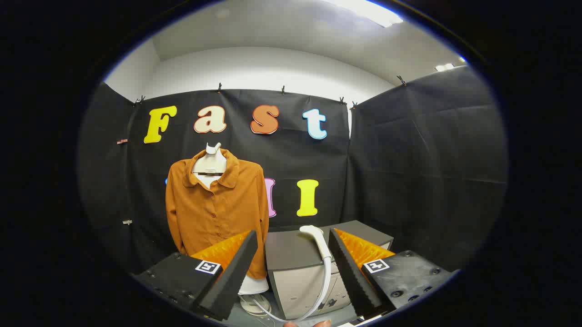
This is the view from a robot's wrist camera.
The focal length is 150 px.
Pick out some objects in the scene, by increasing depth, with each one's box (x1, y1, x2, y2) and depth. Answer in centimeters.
1. orange button-up shirt: [166, 149, 269, 279], 46.2 cm
2. white garment steamer: [253, 225, 331, 323], 57.9 cm
3. yellow letter: [194, 105, 226, 134], 84.2 cm
4. purple letter: [265, 178, 276, 218], 97.6 cm
5. yellow letter: [297, 179, 319, 216], 106.7 cm
6. blue letter: [303, 109, 327, 139], 107.8 cm

